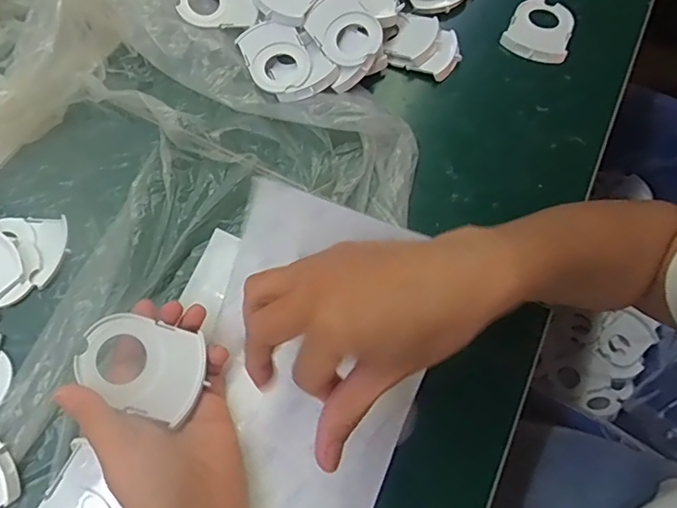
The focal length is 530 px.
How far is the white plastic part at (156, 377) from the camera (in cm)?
32.9
